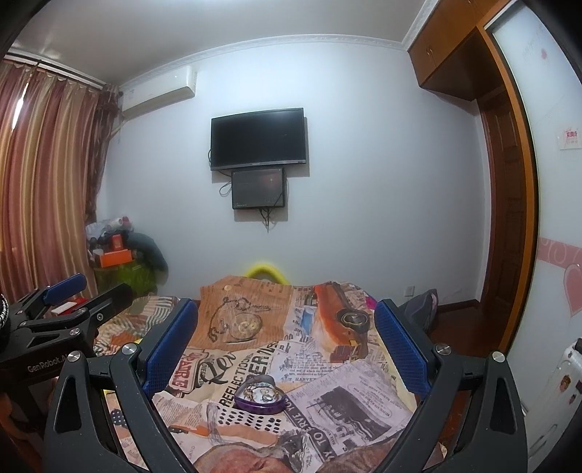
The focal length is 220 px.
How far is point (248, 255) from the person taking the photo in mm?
1725

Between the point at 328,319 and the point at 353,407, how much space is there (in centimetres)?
52.0

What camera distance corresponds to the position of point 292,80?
1.485m

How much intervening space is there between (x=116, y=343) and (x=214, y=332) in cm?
49.6

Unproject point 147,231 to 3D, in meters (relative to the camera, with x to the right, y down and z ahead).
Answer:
(-1.241, -0.078, 1.783)

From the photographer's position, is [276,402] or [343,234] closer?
[276,402]

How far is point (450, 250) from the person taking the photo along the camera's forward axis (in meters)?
1.546

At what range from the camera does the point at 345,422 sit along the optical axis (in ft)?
0.972

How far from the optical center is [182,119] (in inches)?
63.82

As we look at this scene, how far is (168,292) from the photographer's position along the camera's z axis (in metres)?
1.853

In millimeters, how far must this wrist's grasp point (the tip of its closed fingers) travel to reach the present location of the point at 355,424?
357

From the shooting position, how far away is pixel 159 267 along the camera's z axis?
1.731 m

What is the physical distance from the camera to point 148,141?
1.676 meters

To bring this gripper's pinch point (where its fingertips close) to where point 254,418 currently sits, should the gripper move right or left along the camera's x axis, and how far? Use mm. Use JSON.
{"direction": "left", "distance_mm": 57}

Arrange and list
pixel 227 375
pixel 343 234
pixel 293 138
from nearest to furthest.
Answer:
pixel 227 375 → pixel 293 138 → pixel 343 234

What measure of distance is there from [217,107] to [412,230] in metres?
1.862

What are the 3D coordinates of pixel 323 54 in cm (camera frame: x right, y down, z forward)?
(34.1, -159.3, 141.4)

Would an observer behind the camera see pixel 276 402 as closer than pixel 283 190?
Yes

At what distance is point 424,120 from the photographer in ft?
4.617

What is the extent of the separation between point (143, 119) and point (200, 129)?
73.5 centimetres

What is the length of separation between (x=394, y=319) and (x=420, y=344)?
0.075 ft

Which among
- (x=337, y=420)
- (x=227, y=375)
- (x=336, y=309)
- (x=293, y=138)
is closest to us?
(x=337, y=420)

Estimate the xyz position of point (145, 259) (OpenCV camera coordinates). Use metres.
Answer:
(-1.156, 0.163, 1.628)

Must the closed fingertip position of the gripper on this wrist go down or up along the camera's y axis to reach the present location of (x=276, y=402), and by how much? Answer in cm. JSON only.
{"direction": "down", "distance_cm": 26.7}

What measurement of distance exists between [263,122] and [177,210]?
995 mm

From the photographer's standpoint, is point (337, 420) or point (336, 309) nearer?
point (337, 420)

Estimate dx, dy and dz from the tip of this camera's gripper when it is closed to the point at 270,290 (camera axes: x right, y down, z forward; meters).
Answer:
(-0.062, 0.200, 0.912)
